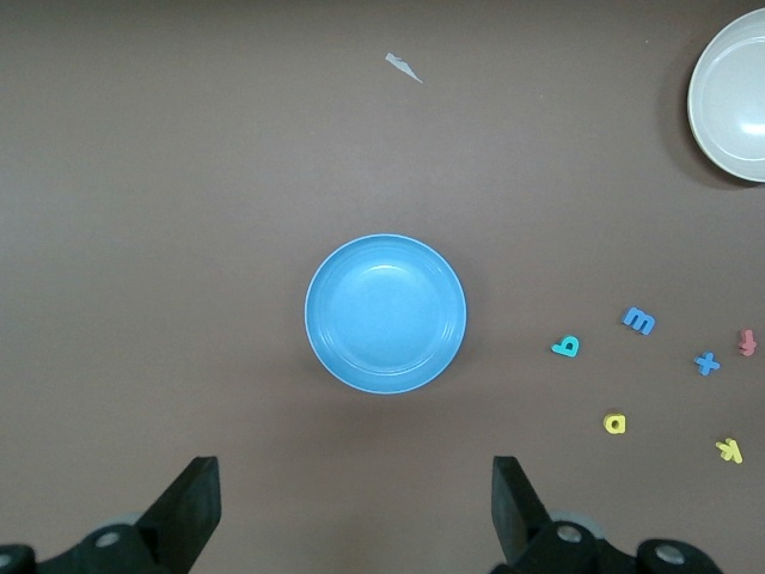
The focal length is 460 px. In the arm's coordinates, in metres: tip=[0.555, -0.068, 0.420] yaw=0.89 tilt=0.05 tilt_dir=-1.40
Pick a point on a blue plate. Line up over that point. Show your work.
Blue plate: at (386, 310)
Where the gripper would land: (388, 300)
Offset right in the image ≈ -0.003 m
Offset up in the image ≈ -0.011 m
Image right, in the arm's axes = (cos(yaw), sin(yaw)) = (cos(0.89), sin(0.89)) = (0.629, 0.777)
Image up, in the arm's axes = (-sin(yaw), cos(yaw)) = (-0.777, 0.629)
Move = offset right · image right + offset up · image up = -0.003 · (0.629, 0.777) + (-0.011) · (-0.777, 0.629) = (0.007, -0.009) m
Goal = tip + move = (0.555, -0.068) + (0.007, -0.009) = (0.562, -0.077) m
Length of the move = √(0.007² + (-0.009)²) = 0.011 m
Lined up to begin with (within 0.02 m)? 0.011 < 0.02, so yes
